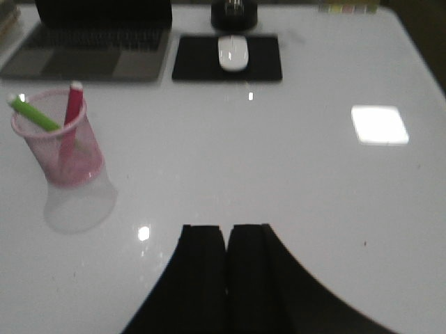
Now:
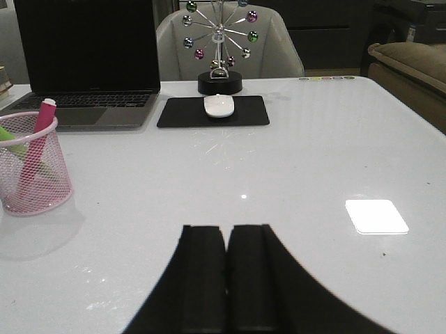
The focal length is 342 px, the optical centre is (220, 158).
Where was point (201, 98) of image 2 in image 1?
[215, 40]
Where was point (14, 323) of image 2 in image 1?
[79, 290]
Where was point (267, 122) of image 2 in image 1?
[280, 77]
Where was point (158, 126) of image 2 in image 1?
[173, 78]
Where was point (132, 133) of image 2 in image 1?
[149, 86]
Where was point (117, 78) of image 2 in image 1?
[127, 10]
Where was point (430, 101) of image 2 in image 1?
out of view
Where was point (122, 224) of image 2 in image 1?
[150, 199]
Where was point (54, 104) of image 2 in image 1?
[81, 92]
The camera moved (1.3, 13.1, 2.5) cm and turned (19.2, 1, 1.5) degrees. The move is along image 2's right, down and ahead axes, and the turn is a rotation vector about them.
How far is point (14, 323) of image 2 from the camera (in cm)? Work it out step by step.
In image 1: (79, 290)
Lens distortion: small
With the camera's turn undone = (79, 290) rotated by (-19.2, -1, -1.5) degrees = (45, 455)
Disparity in y = 455 - 323 = 132 px
Pixels from centre = 455 - 158 = 297 px
Depth = (focal length · move down - pixels from centre · move ahead) / disparity = (342 · 13.1 - 297 · 2.5) / 132 = (4480.2 - 742.5) / 132 = 3737.7 / 132 = 28.3 cm
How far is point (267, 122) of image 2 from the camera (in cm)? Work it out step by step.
In image 1: (280, 77)
Lens distortion: small
With the camera's turn undone = (280, 77) rotated by (-19.2, -1, -1.5) degrees = (272, 192)
Disparity in y = 192 - 122 = 70 px
Pixels from centre = 192 - 158 = 34 px
Depth = (focal length · move down - pixels from centre · move ahead) / disparity = (342 · 13.1 - 34 · 2.5) / 70 = (4480.2 - 85) / 70 = 4395.2 / 70 = 62.8 cm
